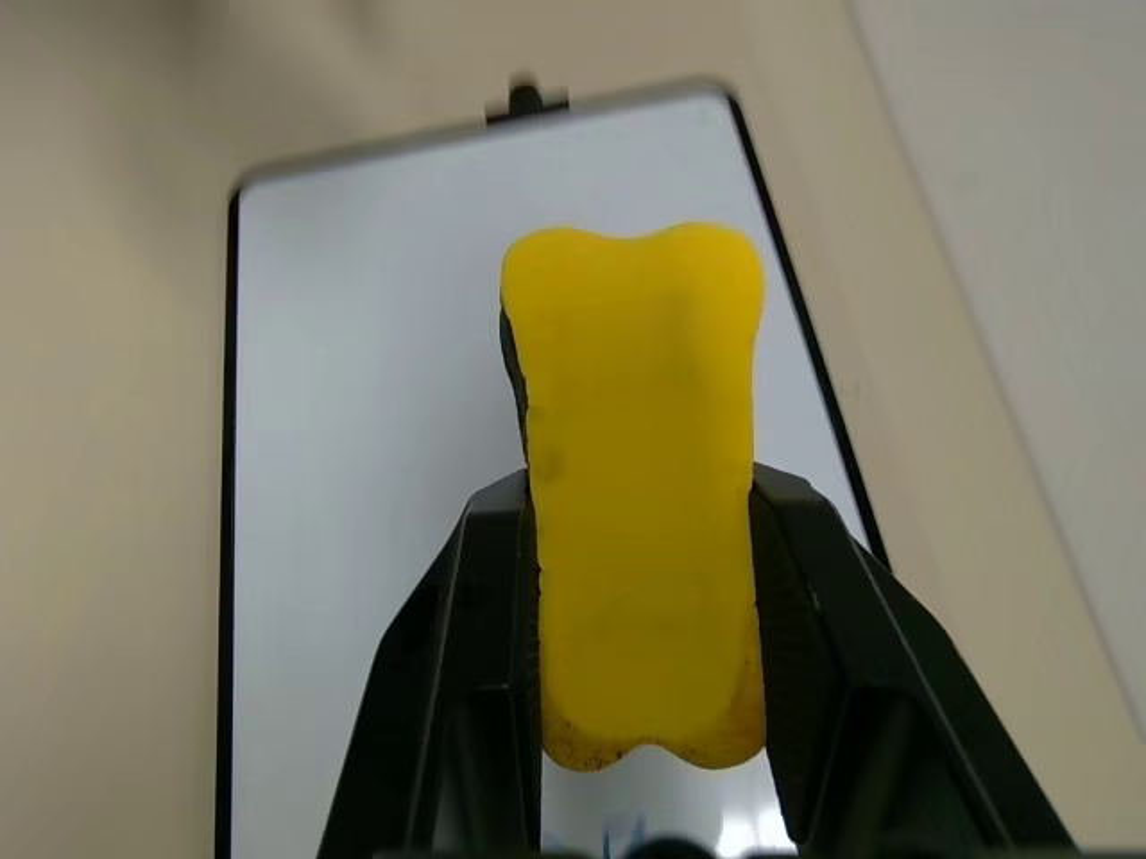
Question: The length of the eraser is what? Answer in a sentence.
Answer: The longest visible dimension of the eraser is 6.1 cm.

Question: How wide is the eraser where the fingers would close on it? Answer in a sentence.
Answer: Side to side, the width of the eraser is about 2.5 cm.

